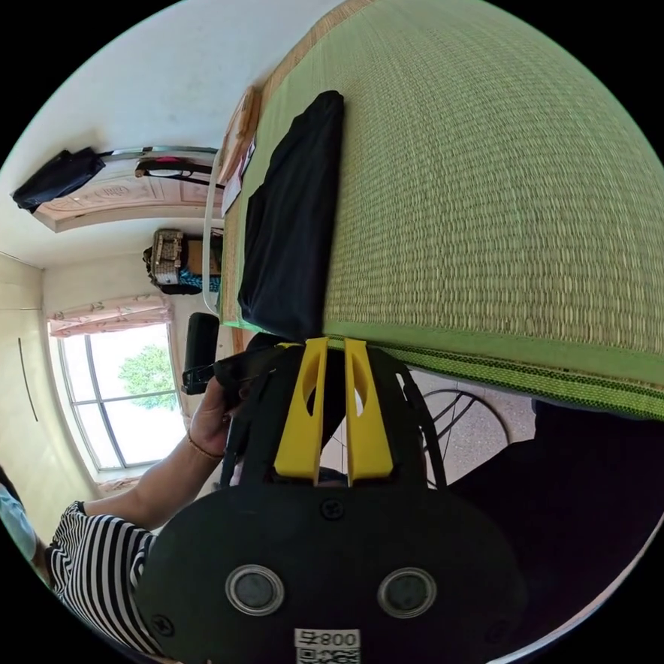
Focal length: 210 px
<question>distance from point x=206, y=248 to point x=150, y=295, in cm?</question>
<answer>256.9 cm.</answer>
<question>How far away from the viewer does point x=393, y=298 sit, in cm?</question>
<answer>18.5 cm.</answer>
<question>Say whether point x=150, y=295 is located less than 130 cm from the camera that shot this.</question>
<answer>No.</answer>
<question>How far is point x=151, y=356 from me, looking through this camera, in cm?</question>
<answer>271.0 cm.</answer>
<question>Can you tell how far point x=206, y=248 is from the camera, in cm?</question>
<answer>98.5 cm.</answer>
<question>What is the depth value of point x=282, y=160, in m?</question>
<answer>0.354 m.</answer>
